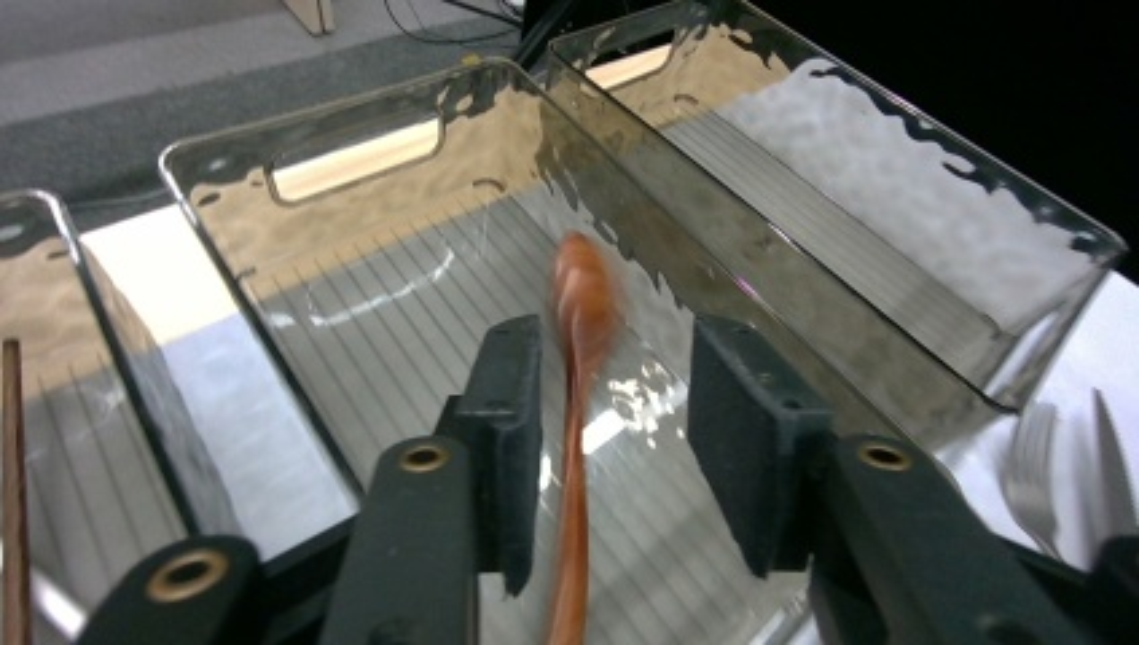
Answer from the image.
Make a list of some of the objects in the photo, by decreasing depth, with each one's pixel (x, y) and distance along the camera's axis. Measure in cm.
1. clear plastic tray: [895, 245], 35.9 cm
2. clear plastic tray: [372, 243], 29.4 cm
3. silver fork: [1027, 466], 28.3 cm
4. clear plastic tray: [98, 498], 20.7 cm

